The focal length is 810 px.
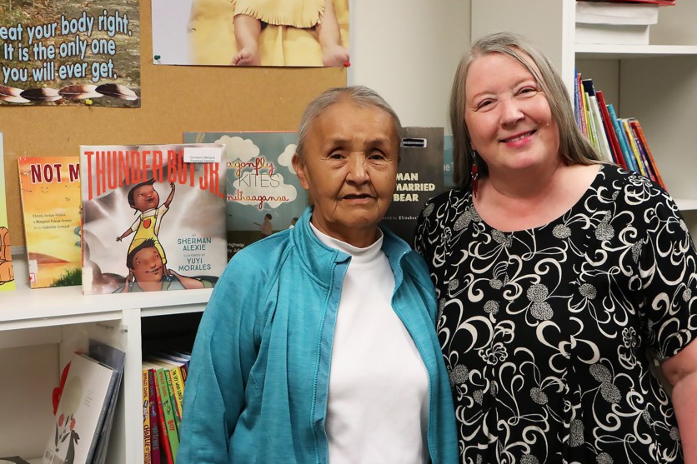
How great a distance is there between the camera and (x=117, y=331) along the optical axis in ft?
5.51

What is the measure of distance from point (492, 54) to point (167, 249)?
82 cm

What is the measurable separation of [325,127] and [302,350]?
1.35 feet

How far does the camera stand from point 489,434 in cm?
148

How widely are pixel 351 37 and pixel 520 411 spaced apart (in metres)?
1.14

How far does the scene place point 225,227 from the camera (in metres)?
1.87

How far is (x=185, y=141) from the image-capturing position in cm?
198

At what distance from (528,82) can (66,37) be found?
1.04 meters

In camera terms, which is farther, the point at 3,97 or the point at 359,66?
the point at 359,66

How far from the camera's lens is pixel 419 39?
7.35 ft

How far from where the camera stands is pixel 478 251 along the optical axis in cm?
157

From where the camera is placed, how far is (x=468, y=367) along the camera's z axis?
59.0 inches

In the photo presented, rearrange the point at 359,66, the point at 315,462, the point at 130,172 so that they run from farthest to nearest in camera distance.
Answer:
the point at 359,66
the point at 130,172
the point at 315,462

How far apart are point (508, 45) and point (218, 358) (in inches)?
31.6

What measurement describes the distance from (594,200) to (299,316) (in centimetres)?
59

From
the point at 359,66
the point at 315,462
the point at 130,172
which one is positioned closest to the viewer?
the point at 315,462

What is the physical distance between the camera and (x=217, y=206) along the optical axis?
185cm

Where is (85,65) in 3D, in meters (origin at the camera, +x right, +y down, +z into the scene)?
(-0.60, -0.38, 1.86)

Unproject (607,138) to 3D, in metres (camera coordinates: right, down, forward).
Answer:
(0.67, -0.24, 2.09)

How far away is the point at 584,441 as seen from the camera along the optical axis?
4.73 ft

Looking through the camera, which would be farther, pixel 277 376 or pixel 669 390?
pixel 669 390

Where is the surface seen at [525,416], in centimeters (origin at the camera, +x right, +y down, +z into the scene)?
(32, 33, 145)

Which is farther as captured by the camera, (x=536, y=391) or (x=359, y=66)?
(x=359, y=66)
